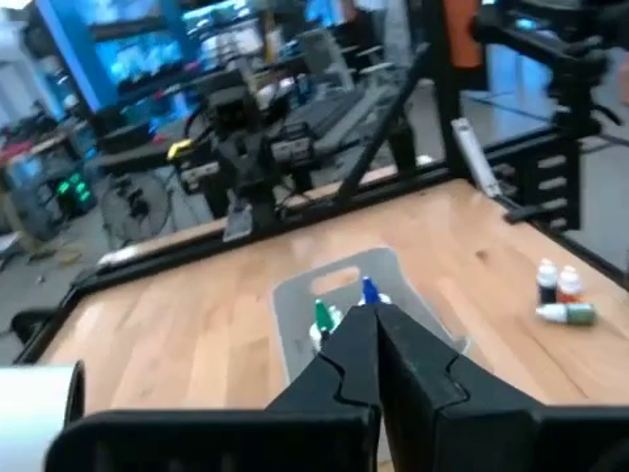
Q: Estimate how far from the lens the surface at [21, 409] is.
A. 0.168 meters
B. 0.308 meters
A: B
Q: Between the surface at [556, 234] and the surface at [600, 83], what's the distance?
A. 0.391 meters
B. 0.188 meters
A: A
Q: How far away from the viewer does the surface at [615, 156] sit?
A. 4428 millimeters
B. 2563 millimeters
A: B
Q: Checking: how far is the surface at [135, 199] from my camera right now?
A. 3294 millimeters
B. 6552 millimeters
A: A
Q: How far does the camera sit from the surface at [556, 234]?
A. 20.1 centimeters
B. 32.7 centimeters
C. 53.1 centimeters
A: C
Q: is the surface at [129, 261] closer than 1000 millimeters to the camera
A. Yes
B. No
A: A
